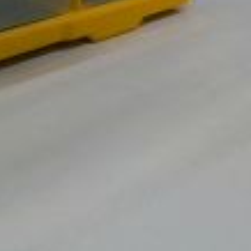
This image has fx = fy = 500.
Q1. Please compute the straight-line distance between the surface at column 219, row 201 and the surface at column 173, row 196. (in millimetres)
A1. 22

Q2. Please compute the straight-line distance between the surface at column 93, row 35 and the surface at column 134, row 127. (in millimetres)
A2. 131

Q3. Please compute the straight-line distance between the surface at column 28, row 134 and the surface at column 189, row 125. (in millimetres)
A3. 95

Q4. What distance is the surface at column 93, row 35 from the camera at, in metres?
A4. 0.400

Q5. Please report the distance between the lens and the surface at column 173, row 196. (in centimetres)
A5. 24.3

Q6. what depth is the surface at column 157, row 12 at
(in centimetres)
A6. 47.5

